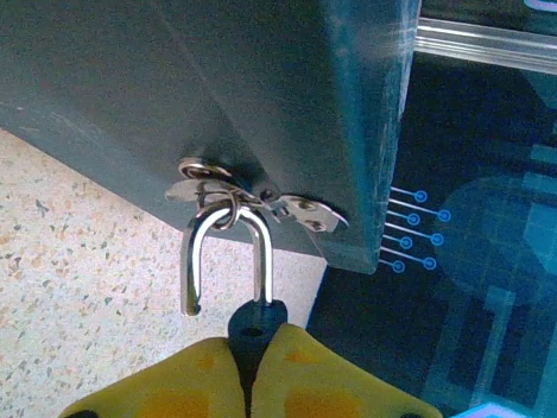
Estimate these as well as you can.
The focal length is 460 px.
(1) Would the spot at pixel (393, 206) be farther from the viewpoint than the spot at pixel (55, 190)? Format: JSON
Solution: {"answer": true}
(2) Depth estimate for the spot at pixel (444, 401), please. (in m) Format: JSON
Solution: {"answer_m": 0.639}
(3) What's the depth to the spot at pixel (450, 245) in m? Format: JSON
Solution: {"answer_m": 0.684}
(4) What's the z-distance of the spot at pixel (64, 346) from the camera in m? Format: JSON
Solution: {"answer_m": 0.161}
